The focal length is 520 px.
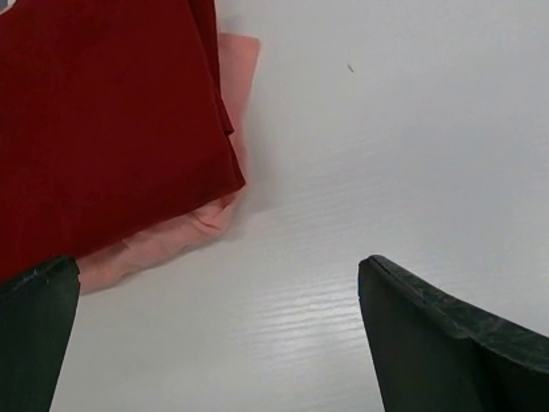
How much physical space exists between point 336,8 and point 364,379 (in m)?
0.245

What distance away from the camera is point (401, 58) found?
344mm

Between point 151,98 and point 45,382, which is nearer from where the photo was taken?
point 45,382

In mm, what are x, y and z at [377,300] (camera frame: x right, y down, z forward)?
(25, 24, 132)

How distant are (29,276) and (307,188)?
23.5cm

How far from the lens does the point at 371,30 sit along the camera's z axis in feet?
1.165

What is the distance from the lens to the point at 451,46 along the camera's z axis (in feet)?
1.108

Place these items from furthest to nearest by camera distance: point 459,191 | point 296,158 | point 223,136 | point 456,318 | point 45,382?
point 296,158, point 459,191, point 223,136, point 45,382, point 456,318

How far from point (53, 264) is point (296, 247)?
0.211 m

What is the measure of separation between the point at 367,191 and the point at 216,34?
143mm

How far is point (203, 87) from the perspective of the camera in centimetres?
30.1

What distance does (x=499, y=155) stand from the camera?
313 mm

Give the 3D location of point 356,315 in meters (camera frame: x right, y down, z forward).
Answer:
(0.048, 0.064, 0.311)

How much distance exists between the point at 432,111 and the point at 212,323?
0.191m

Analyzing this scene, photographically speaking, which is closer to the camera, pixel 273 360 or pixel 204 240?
pixel 273 360

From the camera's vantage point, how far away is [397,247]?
31.4 centimetres

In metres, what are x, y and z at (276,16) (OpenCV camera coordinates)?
(0.001, -0.137, 0.378)

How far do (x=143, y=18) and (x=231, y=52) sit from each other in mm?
72

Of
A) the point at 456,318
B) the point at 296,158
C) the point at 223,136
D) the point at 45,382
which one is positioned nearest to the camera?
the point at 456,318

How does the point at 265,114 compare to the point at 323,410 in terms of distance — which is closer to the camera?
the point at 323,410

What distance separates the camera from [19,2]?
0.364m

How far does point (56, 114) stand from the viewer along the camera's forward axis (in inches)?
13.17

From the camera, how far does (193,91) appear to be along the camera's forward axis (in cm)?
30.1
